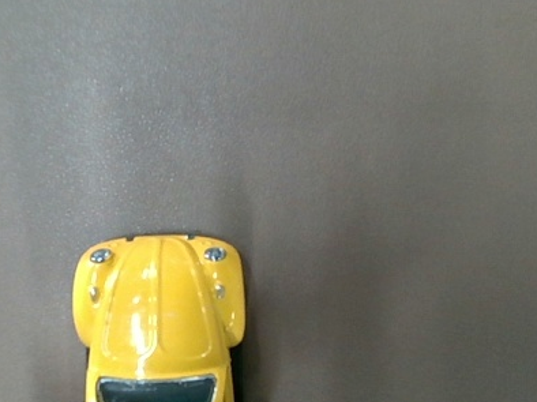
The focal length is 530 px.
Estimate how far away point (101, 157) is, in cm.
15.6
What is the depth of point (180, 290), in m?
0.136
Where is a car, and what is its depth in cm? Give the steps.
Location: (160, 315)
Edge pixels: (86, 393), (235, 393)
Span in pixels = 235 - 86 = 149 px
Real span: about 3.8 cm
Depth = focal length * real span / span in pixels = 530 * 3.8 / 149 = 13.5 cm
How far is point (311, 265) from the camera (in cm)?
15.3
